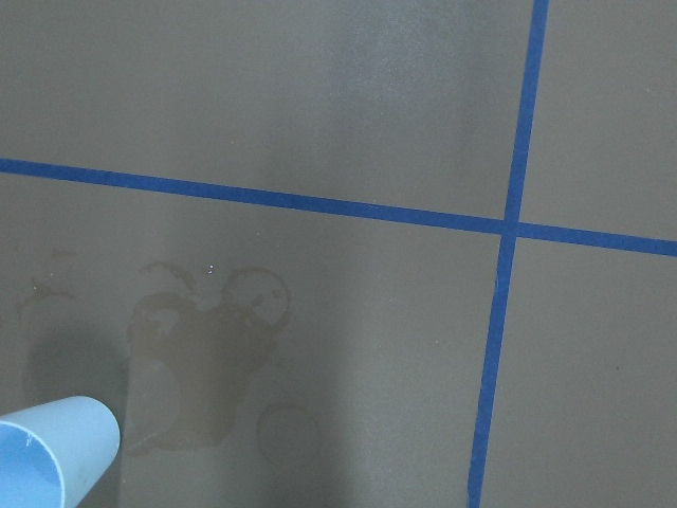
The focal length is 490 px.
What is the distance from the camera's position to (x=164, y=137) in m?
0.340

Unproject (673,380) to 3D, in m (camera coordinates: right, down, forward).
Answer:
(0.224, 0.086, 0.325)

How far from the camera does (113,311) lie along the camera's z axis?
34.3 centimetres

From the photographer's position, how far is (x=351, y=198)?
33.4 centimetres

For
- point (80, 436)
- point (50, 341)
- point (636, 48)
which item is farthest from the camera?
point (50, 341)

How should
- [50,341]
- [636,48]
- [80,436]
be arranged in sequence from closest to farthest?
1. [80,436]
2. [636,48]
3. [50,341]

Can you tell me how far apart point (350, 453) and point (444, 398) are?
75mm

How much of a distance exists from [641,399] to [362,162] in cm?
24.6

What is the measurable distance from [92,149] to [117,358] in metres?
0.148

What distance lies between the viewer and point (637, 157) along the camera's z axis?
0.324 meters

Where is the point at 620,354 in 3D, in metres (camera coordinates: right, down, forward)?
(0.189, 0.068, 0.326)

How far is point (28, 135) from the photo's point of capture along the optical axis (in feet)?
1.132

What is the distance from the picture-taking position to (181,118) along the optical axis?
339 millimetres

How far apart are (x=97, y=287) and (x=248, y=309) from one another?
108 millimetres

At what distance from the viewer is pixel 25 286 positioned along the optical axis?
1.138 ft

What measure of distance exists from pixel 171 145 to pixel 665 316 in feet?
1.164

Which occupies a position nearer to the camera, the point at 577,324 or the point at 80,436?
the point at 80,436

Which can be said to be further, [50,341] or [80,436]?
[50,341]

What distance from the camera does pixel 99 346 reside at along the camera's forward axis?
345 mm

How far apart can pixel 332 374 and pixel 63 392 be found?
0.193m

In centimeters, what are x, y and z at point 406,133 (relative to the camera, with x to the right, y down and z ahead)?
(4.6, -8.0, 33.1)

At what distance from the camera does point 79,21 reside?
0.342 metres
